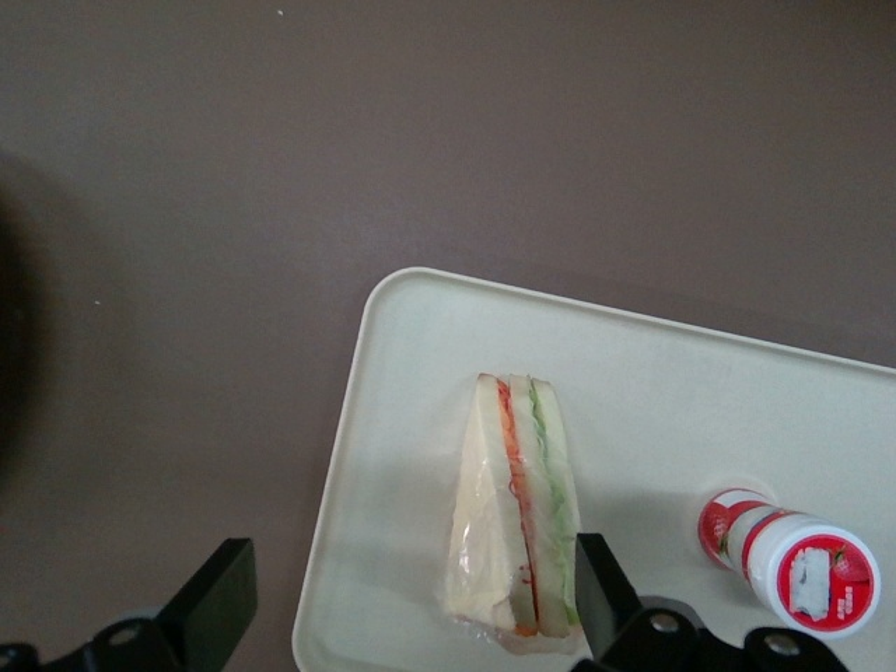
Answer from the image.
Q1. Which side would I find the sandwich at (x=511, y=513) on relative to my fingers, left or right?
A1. Right for the sandwich at (x=511, y=513).

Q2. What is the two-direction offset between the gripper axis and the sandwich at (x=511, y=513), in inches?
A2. It's 1.6 in right and 1.7 in down in the gripper's frame.

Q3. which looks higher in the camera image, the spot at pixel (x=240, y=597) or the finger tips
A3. In the camera image, the finger tips appear higher than the spot at pixel (x=240, y=597).

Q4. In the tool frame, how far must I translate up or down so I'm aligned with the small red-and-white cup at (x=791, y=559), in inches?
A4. You'd move 2.5 in down.

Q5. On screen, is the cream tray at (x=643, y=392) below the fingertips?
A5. No.

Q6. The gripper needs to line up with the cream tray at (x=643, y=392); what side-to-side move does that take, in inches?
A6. Around 5.2 in right.

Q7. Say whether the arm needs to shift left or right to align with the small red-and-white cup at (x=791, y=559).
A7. Right, no doubt.

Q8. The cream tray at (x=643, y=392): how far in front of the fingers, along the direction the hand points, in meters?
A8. It's 0.175 m.

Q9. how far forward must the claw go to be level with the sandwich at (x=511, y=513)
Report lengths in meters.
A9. Roughly 0.090 m.

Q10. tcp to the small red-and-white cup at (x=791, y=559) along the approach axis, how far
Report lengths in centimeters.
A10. Around 8.1 cm forward.

